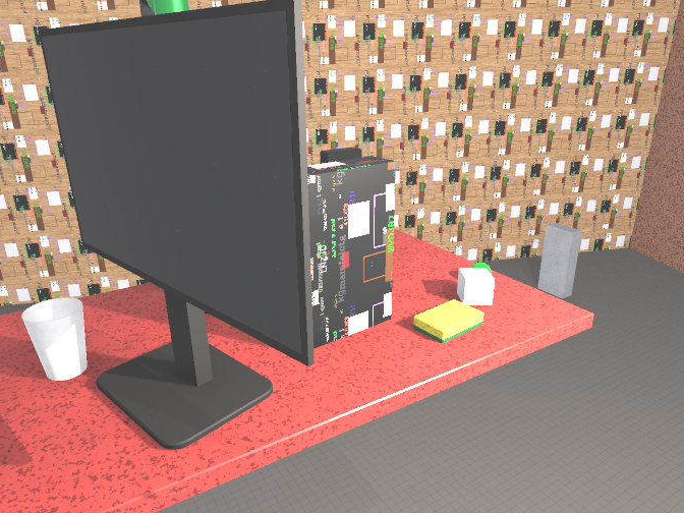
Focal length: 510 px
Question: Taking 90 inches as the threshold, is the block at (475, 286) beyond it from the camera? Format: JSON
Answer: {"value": false}

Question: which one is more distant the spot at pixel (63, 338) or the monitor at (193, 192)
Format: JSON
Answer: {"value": "spot at pixel (63, 338)"}

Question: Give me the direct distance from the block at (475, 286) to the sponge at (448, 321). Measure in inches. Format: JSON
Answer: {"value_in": 4.9}

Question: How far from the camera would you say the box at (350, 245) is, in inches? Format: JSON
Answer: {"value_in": 31.4}

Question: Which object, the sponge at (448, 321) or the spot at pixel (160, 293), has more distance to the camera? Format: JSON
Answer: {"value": "spot at pixel (160, 293)"}

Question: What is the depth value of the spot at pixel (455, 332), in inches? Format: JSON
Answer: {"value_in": 32.9}

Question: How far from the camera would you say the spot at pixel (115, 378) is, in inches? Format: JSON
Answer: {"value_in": 28.6}

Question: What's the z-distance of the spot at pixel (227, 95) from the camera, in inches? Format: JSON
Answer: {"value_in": 18.4}

